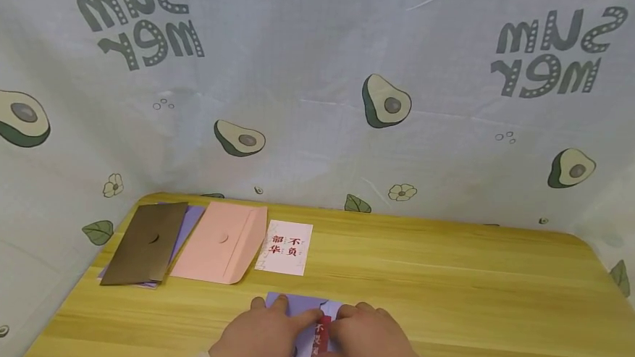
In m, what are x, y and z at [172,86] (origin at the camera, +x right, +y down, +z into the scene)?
(-0.246, -0.171, 0.586)

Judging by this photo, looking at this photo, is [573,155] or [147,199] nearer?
[573,155]

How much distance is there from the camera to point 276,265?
62.3 centimetres

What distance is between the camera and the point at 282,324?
441 mm

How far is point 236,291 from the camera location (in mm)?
572

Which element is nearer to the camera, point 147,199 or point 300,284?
point 300,284

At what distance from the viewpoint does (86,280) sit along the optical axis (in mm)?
567

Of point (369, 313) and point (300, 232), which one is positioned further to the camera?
point (300, 232)

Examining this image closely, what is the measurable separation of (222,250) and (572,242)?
733 millimetres

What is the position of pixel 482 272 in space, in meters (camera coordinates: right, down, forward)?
(0.320, 0.204, 0.646)

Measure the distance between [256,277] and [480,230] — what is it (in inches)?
19.23

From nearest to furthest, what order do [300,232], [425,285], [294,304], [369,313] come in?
[369,313]
[294,304]
[425,285]
[300,232]

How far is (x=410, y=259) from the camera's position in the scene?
65.9 centimetres

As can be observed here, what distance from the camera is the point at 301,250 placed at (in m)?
0.661

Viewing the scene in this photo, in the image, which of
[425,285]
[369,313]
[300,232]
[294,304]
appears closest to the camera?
[369,313]

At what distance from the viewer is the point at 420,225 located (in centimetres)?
74.1

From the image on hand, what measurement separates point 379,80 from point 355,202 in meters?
0.294

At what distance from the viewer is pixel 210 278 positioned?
589mm

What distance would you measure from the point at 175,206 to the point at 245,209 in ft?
0.492

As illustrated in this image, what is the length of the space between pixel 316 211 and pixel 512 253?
16.46 inches

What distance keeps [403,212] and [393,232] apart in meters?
0.060

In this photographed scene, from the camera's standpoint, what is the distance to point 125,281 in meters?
0.571

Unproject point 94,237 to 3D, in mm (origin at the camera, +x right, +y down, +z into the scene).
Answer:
(-407, 119, 601)
